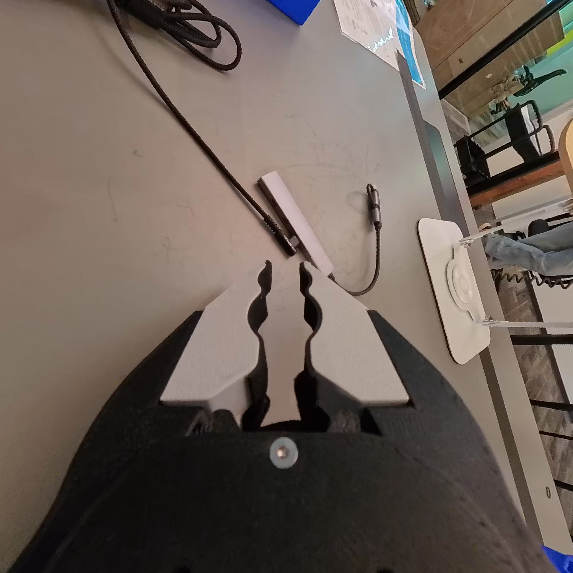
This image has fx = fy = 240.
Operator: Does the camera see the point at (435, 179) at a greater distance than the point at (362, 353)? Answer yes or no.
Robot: Yes
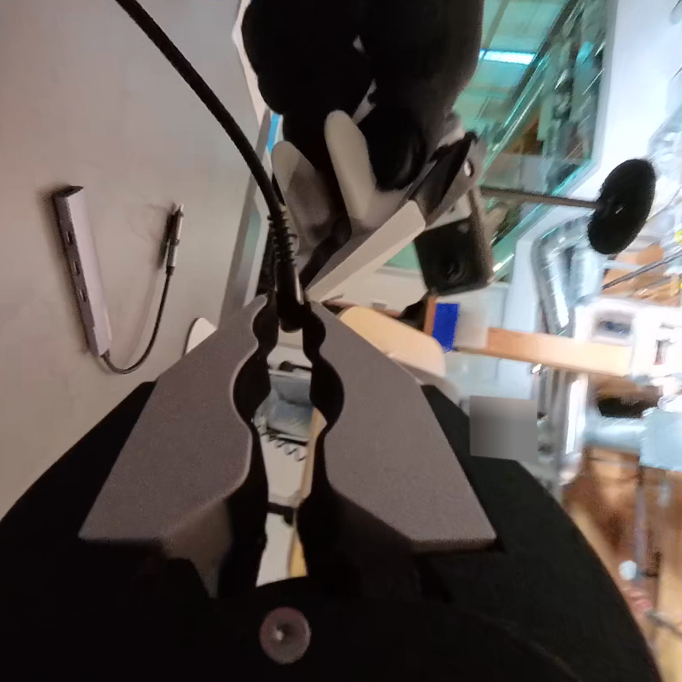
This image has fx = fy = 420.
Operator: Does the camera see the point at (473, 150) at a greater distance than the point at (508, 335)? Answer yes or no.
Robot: No
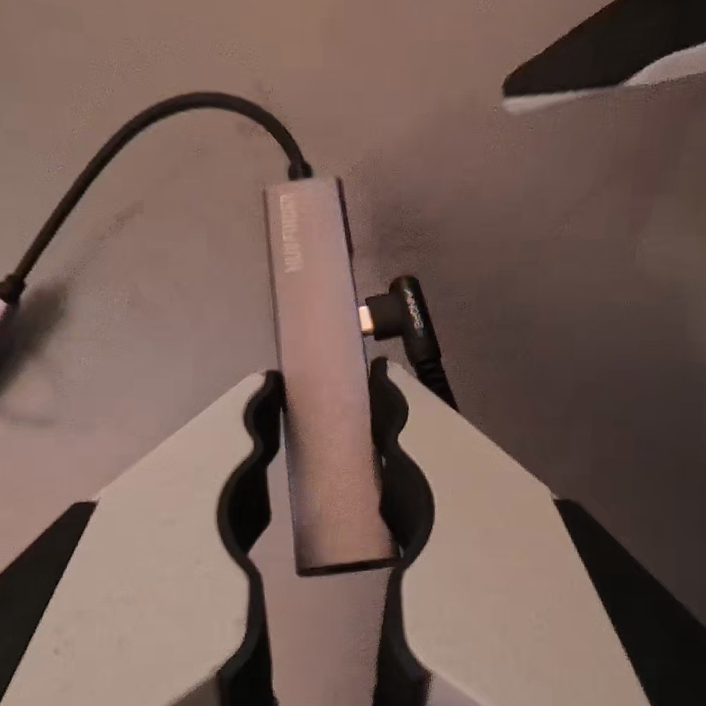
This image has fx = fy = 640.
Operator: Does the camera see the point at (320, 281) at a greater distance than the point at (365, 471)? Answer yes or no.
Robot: Yes
